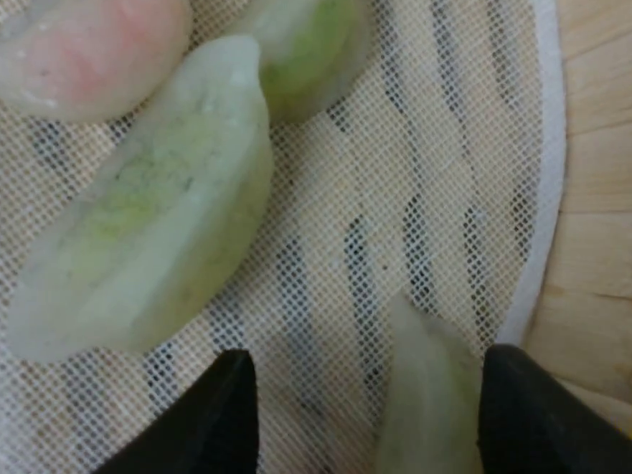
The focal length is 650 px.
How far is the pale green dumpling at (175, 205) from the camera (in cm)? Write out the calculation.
Real span: about 6.2 cm
Endpoints: (48, 361), (263, 99)
Apparent span = sqrt((263 - 48)^2 + (361 - 99)^2) = 339 px
Distance from the camera = focal length * real span / apparent span = 650 * 6.2 / 339 = 11.9 cm
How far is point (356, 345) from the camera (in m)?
0.140
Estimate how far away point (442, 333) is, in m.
0.143
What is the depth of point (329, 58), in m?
0.132
